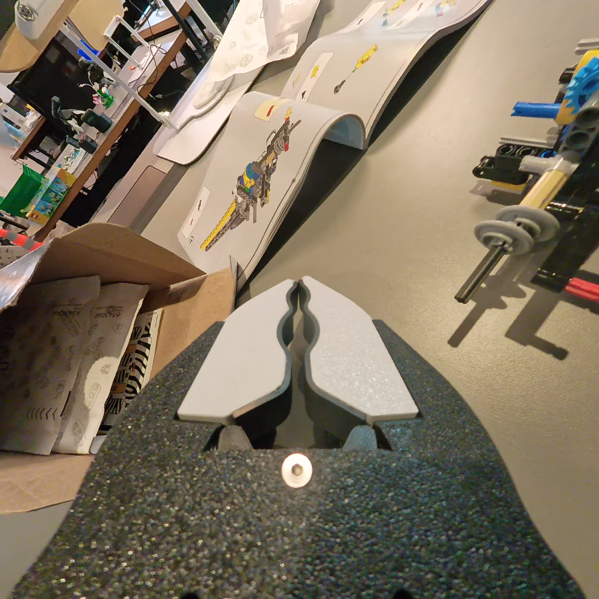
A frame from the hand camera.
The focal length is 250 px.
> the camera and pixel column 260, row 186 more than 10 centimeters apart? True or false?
true
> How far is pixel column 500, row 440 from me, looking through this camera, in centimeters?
10.0 centimeters
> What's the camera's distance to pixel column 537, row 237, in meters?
0.087 meters
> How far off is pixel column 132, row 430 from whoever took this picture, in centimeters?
6.0 centimeters
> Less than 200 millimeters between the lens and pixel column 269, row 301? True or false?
true
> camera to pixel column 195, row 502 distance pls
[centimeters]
4.5 centimeters
